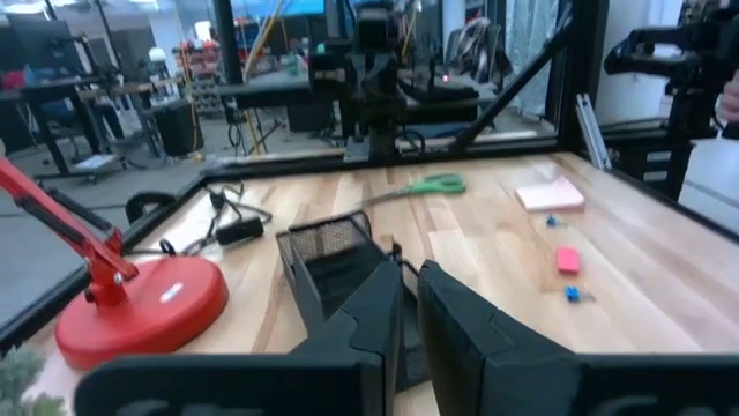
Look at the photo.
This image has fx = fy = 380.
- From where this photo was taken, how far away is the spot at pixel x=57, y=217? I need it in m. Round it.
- 0.32 m.
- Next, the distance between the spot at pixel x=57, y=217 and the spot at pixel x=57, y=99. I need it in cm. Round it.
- 403 cm.
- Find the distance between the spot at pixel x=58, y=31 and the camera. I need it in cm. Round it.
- 340 cm.
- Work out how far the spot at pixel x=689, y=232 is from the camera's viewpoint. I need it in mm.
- 433 mm.
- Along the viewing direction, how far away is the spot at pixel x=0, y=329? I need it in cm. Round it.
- 35 cm.
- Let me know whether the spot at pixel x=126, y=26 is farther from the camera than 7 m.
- No.
